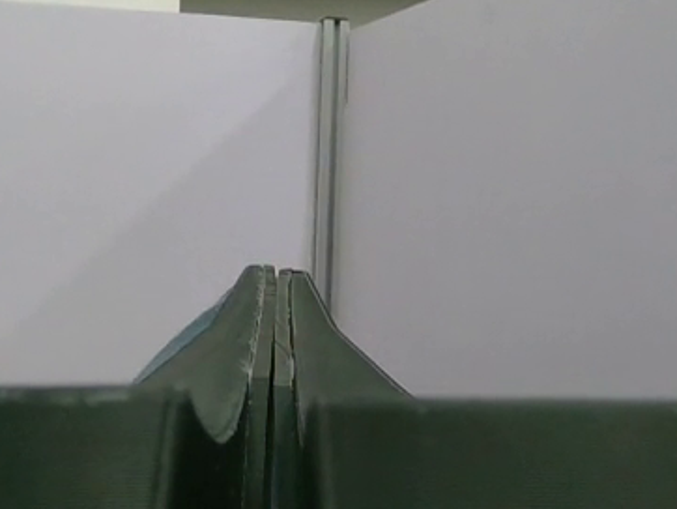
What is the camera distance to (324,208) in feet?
3.086

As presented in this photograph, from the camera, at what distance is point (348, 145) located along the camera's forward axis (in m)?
0.924

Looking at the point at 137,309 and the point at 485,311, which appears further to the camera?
the point at 137,309

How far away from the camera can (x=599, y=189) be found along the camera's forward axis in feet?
1.760

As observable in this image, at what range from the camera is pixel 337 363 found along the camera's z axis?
95 millimetres

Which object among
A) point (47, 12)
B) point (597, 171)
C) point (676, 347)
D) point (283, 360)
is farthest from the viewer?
point (47, 12)

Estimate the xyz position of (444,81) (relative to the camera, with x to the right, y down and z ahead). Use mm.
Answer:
(104, -171, 720)

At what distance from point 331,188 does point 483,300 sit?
1.083ft

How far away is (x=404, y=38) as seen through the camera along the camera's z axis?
790 mm

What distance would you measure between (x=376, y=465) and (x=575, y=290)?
556mm

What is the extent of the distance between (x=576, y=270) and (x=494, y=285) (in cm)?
10.4

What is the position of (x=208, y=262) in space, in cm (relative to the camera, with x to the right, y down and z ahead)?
(-16.0, 1.0, 89.8)

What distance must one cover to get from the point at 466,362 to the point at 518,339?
0.265 ft

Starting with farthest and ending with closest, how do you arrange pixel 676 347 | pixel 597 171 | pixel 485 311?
pixel 485 311 → pixel 597 171 → pixel 676 347

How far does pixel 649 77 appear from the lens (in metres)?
0.491

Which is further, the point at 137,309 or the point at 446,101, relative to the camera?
the point at 137,309

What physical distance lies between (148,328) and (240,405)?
2.733ft

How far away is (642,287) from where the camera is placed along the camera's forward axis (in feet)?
1.653

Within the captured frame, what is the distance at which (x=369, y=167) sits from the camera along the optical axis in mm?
874

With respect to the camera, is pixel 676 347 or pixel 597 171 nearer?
pixel 676 347

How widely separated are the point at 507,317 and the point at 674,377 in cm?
17.0

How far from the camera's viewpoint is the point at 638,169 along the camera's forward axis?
502 mm

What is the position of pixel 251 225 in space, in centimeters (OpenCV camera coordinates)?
(-10.9, -3.7, 91.2)
